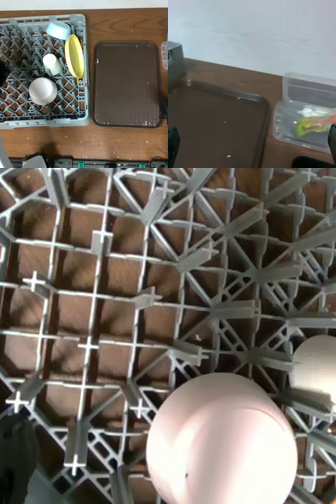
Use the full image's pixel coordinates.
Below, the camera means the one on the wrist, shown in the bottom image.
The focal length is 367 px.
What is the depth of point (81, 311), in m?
0.319
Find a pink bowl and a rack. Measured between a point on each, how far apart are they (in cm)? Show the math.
Pink bowl: at (219, 444), depth: about 25.5 cm
Rack: at (62, 302), depth: about 31.5 cm
Offset across the image: about 16.6 cm
Depth offset = 31.5 - 25.5 = 6.0 cm
Distance = sqrt(offset across the image^2 + depth offset^2) = sqrt(16.6^2 + 6.0^2) = 17.7 cm
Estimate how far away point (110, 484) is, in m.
0.310
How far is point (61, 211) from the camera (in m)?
0.311
